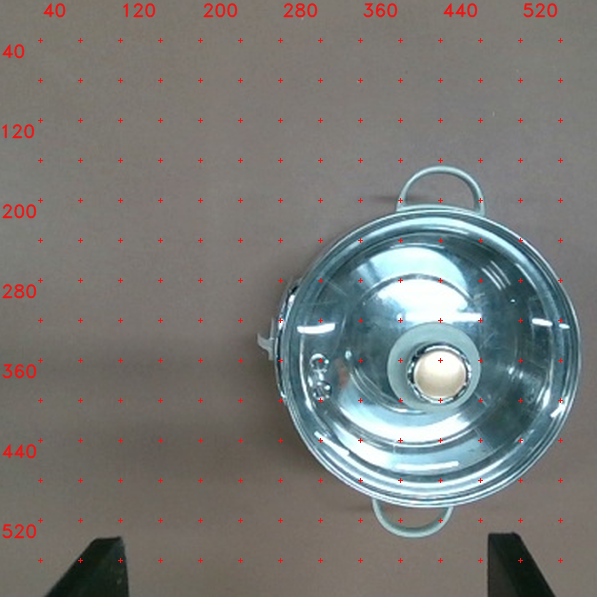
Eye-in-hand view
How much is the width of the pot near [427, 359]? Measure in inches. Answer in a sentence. The estimated width of the pot near [427, 359] is 10.5in.
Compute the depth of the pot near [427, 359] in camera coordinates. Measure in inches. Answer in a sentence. By my estimate, the pot near [427, 359] is 18.9in from the camera.
